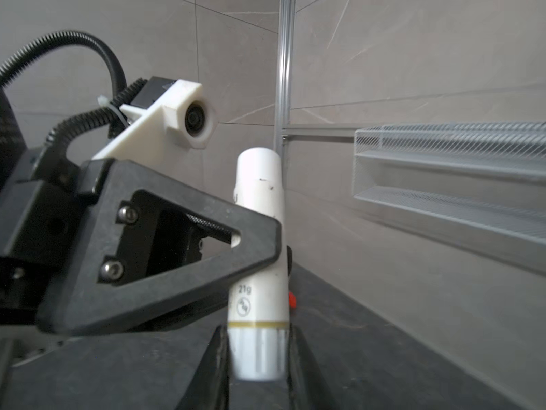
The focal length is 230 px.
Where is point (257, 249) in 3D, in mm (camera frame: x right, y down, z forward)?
(-6, 15, 84)

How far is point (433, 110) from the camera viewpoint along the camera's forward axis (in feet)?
1.564

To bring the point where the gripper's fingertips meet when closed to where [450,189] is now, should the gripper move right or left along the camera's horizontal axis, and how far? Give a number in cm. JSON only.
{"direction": "right", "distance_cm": 35.6}

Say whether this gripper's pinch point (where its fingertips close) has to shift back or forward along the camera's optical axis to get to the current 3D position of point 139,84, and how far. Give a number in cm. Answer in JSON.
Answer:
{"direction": "forward", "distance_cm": 6.0}

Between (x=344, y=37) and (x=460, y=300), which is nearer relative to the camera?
(x=460, y=300)

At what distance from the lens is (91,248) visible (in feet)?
0.269

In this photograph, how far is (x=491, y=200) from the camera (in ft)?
1.417

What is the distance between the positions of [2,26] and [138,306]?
604 millimetres

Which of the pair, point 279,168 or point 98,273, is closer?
point 98,273

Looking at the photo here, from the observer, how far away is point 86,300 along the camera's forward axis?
2.96 inches

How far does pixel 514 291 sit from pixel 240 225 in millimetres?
564

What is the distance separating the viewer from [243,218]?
8.9 centimetres

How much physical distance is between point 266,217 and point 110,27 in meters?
0.614

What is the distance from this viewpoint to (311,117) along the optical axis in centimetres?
71.4

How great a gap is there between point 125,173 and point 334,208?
64.2 centimetres

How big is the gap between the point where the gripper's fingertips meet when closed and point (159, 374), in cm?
44.4

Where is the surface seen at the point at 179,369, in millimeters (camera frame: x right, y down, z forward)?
(-176, 288, 420)

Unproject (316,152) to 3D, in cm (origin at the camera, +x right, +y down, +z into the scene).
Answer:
(13.1, -15.0, 71.6)

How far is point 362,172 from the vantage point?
1.685 feet

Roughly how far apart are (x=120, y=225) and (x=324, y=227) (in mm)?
675

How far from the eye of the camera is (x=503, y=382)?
1.457 ft

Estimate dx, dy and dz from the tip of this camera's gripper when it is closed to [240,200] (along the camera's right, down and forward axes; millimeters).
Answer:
(-9, -52, 10)

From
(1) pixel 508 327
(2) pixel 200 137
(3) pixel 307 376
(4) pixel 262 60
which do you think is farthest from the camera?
(4) pixel 262 60

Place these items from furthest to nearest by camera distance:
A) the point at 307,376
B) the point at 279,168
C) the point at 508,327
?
the point at 508,327, the point at 279,168, the point at 307,376

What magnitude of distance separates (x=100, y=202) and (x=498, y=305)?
2.029ft

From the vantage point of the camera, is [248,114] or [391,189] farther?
[248,114]

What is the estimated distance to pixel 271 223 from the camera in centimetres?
8.8
